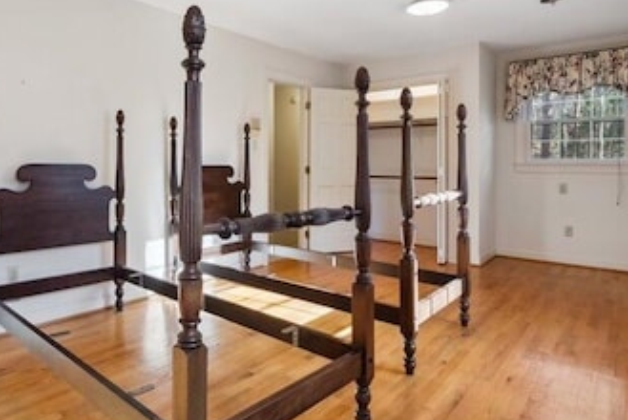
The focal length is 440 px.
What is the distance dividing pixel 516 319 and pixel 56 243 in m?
3.18

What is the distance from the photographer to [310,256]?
3358mm

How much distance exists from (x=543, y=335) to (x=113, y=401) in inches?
106

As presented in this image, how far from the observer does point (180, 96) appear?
11.8 ft

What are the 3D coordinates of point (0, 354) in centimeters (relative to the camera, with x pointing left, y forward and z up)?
(178, 229, -82)

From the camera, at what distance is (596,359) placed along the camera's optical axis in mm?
2800

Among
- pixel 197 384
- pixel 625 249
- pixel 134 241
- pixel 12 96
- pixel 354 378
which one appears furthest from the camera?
pixel 625 249

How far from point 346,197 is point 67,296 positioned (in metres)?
3.44

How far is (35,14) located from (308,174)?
126 inches

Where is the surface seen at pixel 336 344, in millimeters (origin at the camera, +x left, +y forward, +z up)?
(-66, 1932, -550)

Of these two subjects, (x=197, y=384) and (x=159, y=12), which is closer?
(x=197, y=384)

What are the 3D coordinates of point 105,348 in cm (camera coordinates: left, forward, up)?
(123, 245, -80)

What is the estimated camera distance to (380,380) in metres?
2.38

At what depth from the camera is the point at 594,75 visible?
16.2 ft

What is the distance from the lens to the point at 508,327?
3.27m

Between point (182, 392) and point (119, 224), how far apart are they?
7.05 ft

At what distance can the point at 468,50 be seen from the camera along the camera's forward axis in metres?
4.98

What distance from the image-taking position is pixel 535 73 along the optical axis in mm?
5184

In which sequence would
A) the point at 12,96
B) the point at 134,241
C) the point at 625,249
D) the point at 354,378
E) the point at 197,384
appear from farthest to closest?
the point at 625,249
the point at 134,241
the point at 12,96
the point at 354,378
the point at 197,384

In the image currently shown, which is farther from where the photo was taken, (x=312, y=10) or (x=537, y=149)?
(x=537, y=149)

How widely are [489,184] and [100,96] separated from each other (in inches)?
168

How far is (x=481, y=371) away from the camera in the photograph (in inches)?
101

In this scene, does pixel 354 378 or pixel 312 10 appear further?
pixel 312 10
